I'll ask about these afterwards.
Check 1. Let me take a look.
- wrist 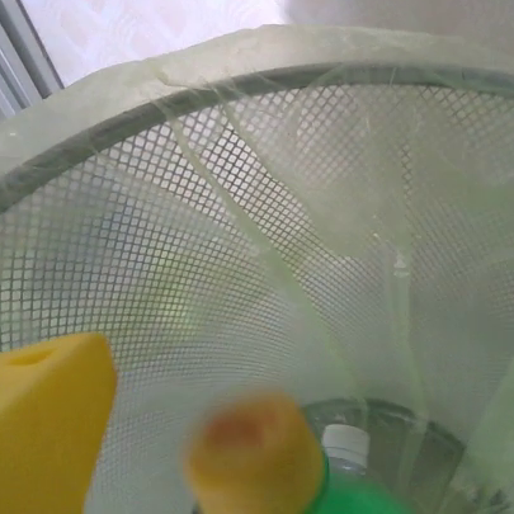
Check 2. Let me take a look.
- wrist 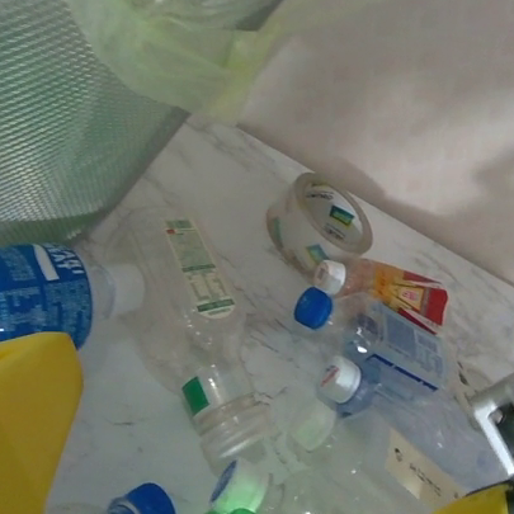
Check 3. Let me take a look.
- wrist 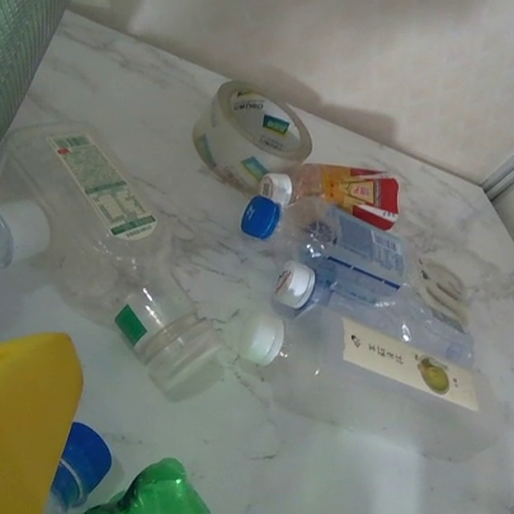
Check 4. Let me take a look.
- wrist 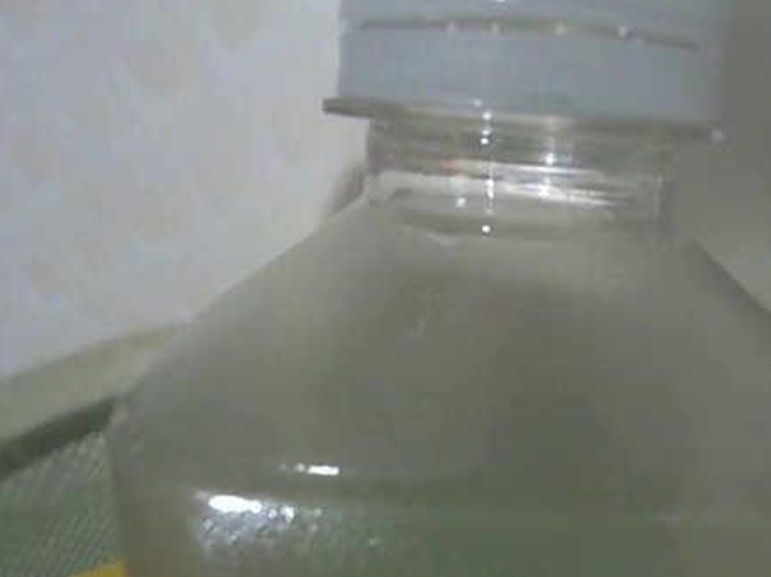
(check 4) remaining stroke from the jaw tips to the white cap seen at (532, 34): 1.0 cm
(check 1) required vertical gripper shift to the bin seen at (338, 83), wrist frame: 2.6 cm up
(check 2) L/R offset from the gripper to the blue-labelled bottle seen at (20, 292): 14.5 cm left
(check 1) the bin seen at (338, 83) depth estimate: 17.0 cm
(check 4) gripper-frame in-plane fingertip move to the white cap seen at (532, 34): 0.4 cm right, 6.6 cm up
